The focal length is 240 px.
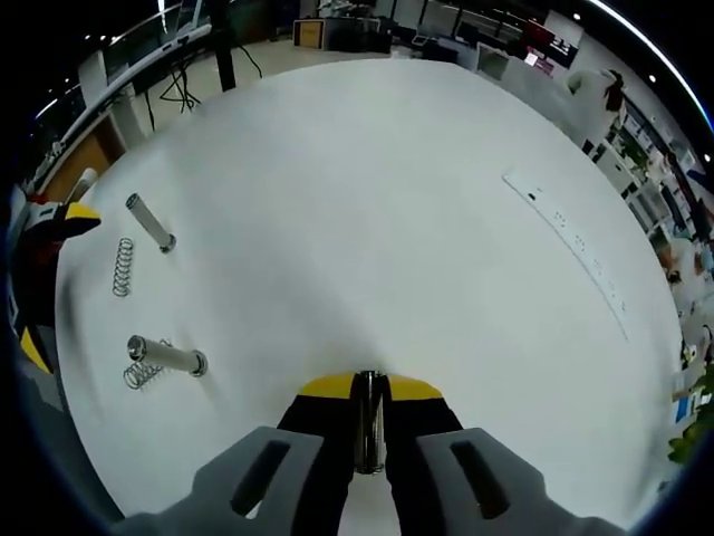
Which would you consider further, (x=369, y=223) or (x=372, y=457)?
(x=369, y=223)

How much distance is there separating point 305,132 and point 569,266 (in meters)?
0.33

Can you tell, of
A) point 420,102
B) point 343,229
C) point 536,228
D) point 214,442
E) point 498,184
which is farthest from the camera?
point 420,102

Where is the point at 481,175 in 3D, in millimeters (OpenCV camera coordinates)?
(127, -107, 223)

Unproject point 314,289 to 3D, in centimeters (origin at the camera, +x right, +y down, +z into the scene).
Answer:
(-3.3, 1.0, 14.5)

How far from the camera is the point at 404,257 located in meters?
0.16

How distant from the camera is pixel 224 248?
0.489ft

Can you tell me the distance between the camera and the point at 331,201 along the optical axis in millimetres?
177

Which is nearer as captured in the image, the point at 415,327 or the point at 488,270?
the point at 415,327

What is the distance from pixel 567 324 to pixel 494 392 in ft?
0.36

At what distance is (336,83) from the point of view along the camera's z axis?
302 mm

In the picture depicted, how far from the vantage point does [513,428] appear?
115mm

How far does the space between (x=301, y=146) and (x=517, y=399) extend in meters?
0.29

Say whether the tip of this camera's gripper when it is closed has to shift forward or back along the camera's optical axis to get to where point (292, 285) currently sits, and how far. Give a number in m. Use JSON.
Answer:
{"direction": "forward", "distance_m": 0.019}

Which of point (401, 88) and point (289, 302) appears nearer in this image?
point (289, 302)

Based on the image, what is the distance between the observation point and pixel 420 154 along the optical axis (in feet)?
0.73

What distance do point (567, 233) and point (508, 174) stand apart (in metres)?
0.11

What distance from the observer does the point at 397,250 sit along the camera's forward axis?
0.17m

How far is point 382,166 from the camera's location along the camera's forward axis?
204 millimetres

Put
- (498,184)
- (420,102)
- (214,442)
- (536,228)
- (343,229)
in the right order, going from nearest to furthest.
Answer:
1. (214,442)
2. (343,229)
3. (536,228)
4. (498,184)
5. (420,102)

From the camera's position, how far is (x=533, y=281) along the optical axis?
0.17 m

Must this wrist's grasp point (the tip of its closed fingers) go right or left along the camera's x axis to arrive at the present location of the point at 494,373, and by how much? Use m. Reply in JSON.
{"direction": "right", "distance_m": 0.083}

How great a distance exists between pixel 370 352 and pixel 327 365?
0.03 meters

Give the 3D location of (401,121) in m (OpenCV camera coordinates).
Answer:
(0.044, -0.193, 0.254)

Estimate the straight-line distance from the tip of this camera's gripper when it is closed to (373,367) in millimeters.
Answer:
8

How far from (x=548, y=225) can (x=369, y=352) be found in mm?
243

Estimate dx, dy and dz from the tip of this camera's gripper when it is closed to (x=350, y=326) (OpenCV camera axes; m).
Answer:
(-0.013, -0.030, 0.012)
